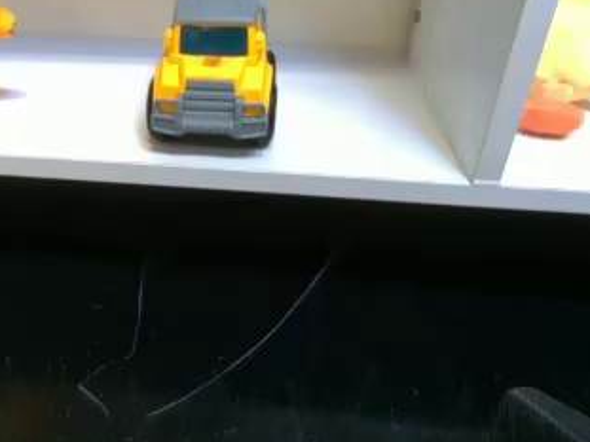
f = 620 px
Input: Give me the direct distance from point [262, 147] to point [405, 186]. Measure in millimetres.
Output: approximately 71 mm
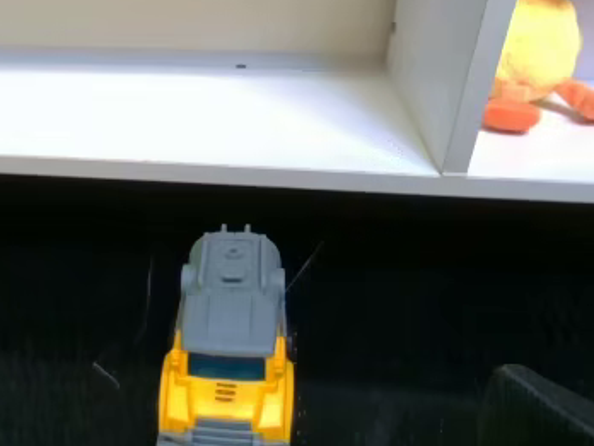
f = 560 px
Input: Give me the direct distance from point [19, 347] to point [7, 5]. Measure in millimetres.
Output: approximately 299 mm
